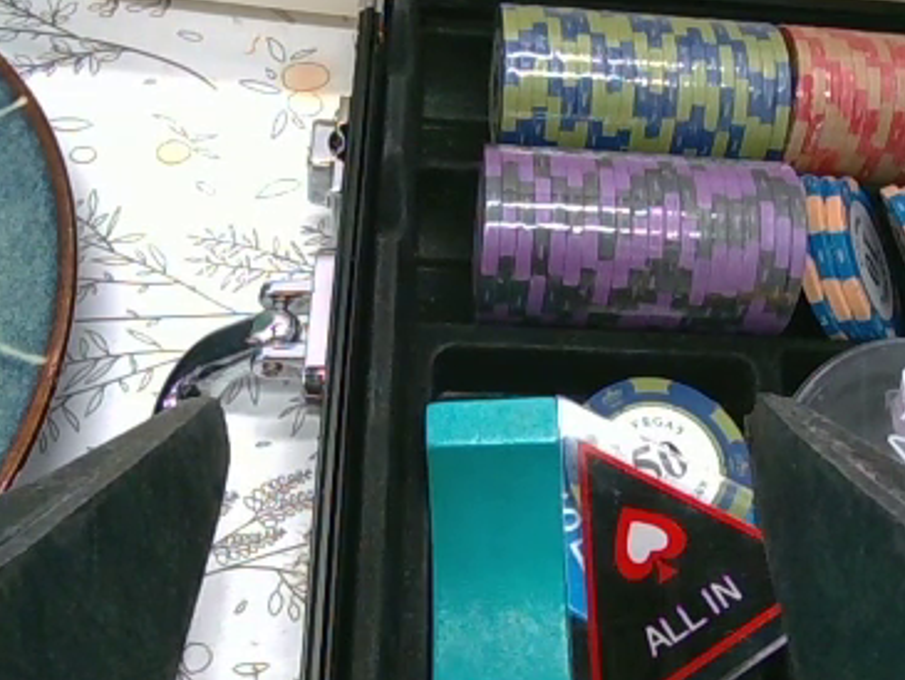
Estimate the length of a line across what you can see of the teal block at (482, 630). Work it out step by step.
Real size: about 2.4 cm
Endpoints: (435, 630), (566, 630)
Apparent size = 566 - 435 = 131 px
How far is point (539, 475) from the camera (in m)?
0.18
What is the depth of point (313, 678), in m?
0.15
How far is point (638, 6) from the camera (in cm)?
24.3
